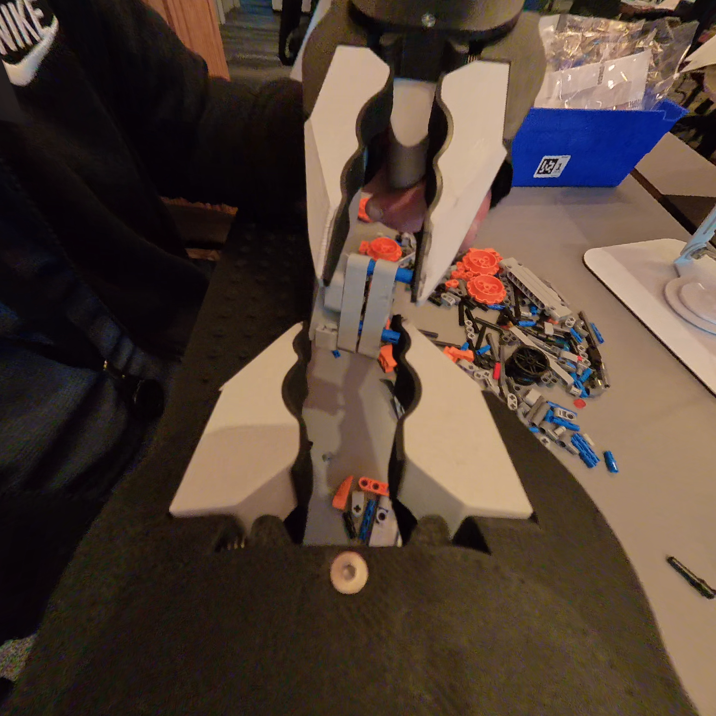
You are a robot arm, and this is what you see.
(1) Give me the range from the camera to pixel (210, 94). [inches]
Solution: Approximately 11.3 inches
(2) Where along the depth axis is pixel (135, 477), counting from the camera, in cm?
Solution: Approximately 6.7 centimetres
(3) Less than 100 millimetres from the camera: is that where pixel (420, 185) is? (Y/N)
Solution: N
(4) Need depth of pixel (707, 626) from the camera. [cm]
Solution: Approximately 19.4 centimetres
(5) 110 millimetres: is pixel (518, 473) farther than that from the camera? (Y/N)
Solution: N
